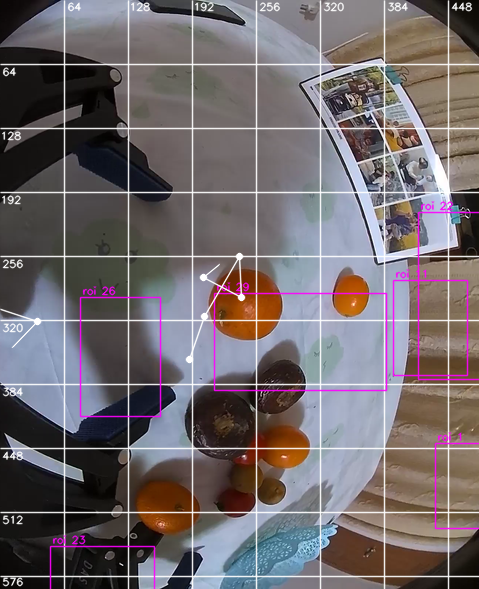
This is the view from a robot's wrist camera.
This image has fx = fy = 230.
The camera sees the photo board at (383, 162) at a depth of 0.21 m.
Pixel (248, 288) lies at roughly 0.11 m from the camera.
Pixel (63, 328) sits 0.08 m from the camera.
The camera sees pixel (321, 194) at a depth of 0.20 m.
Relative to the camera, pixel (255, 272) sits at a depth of 0.11 m.
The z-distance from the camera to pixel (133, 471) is 0.09 m.
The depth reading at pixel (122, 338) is 0.10 m.
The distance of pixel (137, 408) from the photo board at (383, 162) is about 0.35 m.
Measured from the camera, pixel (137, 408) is 0.08 m away.
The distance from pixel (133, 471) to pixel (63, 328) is 0.09 m.
